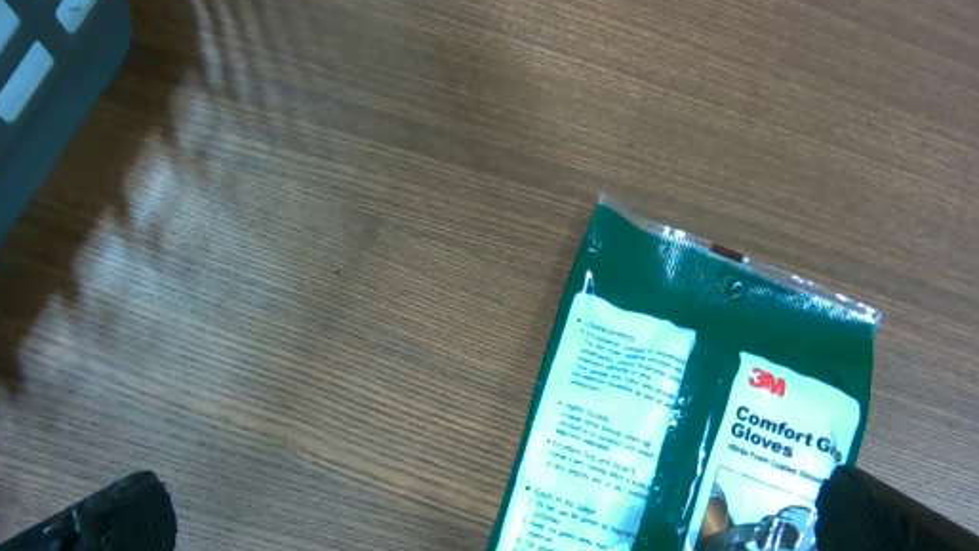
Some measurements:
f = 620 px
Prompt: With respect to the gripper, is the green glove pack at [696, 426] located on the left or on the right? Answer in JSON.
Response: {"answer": "right"}

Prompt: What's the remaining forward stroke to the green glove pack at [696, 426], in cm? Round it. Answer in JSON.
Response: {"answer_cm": 12}

